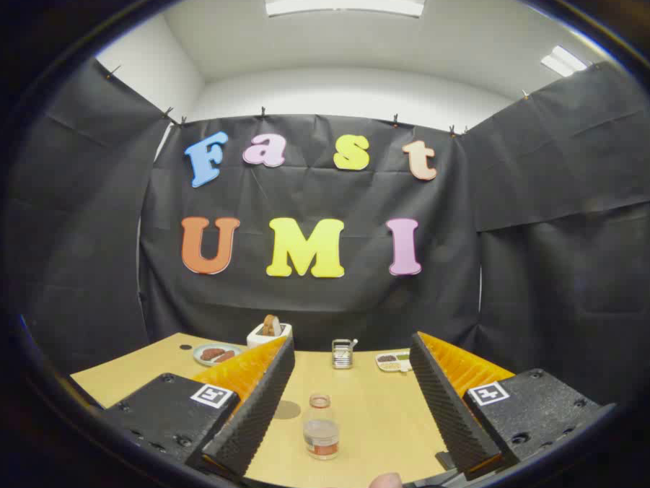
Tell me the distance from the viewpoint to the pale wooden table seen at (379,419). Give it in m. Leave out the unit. 0.391
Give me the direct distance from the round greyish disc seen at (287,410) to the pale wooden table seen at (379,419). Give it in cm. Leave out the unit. 22.7
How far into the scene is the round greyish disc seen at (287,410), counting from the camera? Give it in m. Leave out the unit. 0.444
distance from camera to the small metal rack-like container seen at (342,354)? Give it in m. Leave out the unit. 0.736
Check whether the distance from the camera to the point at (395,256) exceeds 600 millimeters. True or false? True
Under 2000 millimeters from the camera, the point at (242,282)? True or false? True
